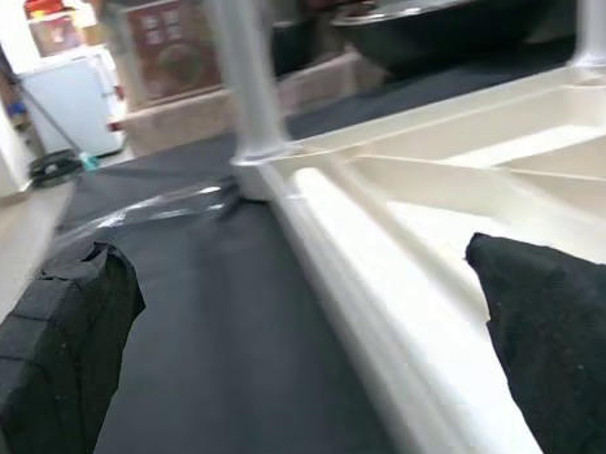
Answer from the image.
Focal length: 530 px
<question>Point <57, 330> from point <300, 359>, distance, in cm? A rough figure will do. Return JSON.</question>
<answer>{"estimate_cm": 20}</answer>
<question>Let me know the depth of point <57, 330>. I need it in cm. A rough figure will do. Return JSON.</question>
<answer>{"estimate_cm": 7}</answer>
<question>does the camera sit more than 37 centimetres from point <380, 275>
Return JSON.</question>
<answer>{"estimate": false}</answer>
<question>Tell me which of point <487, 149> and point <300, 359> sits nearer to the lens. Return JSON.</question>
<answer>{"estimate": "point <300, 359>"}</answer>
